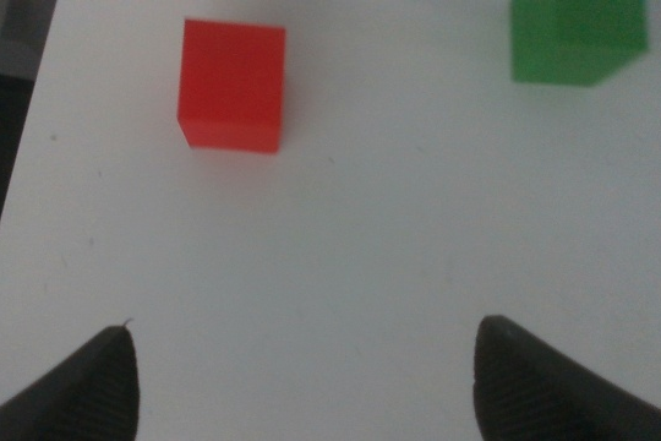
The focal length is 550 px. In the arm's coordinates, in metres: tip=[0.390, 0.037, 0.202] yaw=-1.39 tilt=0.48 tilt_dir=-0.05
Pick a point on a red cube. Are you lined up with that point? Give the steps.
Red cube: pixel (234, 83)
Spot straight below the gripper: (255, 311)
Offset right in the image ≈ -0.011 m
Offset up in the image ≈ 0.114 m
Image right, in the arm's axes = (cos(yaw), sin(yaw)) = (cos(-1.39), sin(-1.39)) = (0.180, -0.984)
Image up, in the arm's axes = (-sin(yaw), cos(yaw)) = (0.984, 0.180)
Move = offset right × image right + offset up × image up = -0.011 × (0.180, -0.984) + 0.114 × (0.984, 0.180) = (0.110, 0.031) m
Goal = tip + move = (0.390, 0.037) + (0.110, 0.031) = (0.500, 0.068) m
Length of the move = √(0.110² + 0.031²) = 0.114 m
Lined up (within 0.02 m)? 0.114 ≥ 0.02, so no
